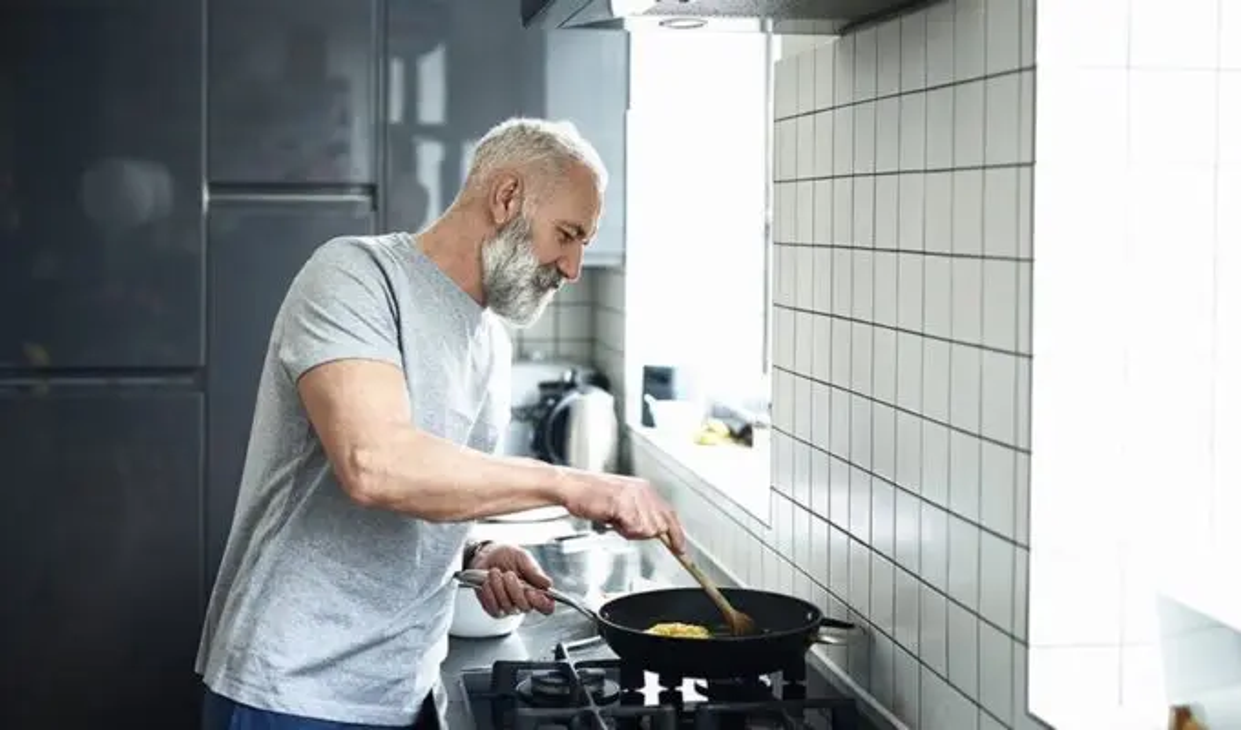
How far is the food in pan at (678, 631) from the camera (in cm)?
219.1
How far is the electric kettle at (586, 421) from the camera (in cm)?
381.6
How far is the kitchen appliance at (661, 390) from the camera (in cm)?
370.7
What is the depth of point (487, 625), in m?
2.64
